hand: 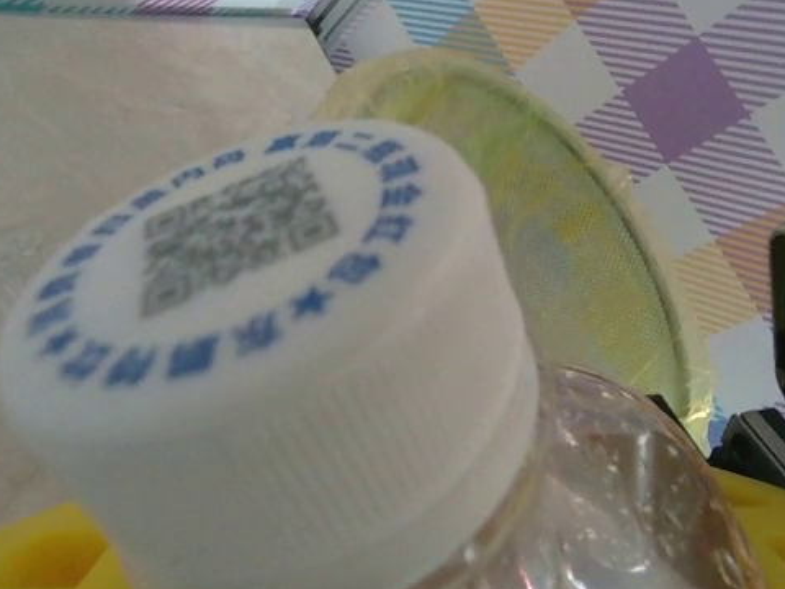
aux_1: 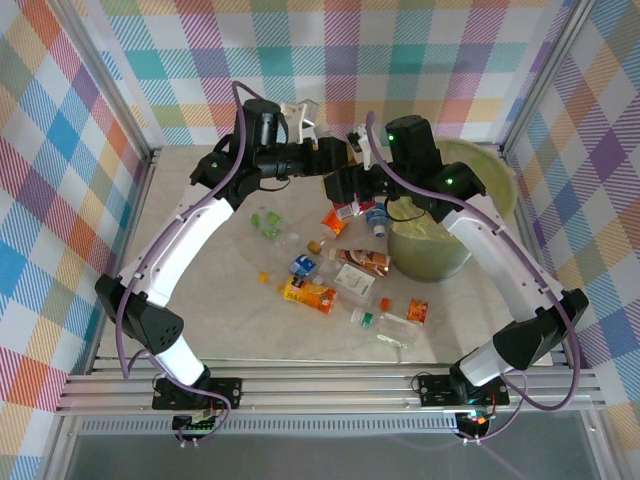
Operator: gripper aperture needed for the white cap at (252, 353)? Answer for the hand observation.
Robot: Approx. 1.5 inches.
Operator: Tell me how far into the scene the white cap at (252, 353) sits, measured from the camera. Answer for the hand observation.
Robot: Approx. 1.8 inches.
